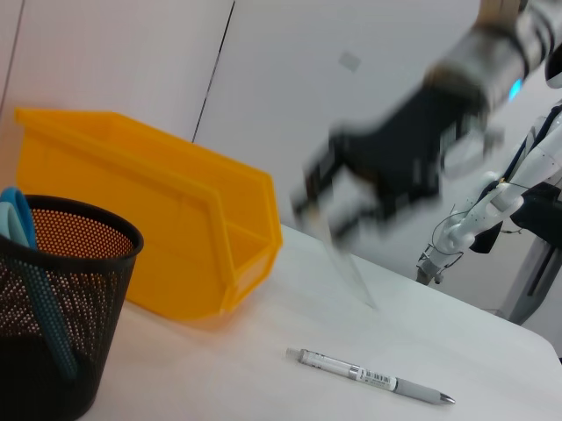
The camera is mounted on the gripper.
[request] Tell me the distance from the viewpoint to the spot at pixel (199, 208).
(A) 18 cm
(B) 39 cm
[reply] B
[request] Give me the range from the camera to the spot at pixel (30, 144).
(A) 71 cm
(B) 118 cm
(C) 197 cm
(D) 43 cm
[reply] D
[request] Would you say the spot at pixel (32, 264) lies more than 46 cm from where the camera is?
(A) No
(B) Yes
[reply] A
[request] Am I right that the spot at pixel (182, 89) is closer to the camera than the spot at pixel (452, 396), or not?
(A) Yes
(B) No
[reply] B
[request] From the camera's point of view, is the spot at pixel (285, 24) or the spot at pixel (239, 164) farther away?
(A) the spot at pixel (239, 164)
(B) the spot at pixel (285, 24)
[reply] B
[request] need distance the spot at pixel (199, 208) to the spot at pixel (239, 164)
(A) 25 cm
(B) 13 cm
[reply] B
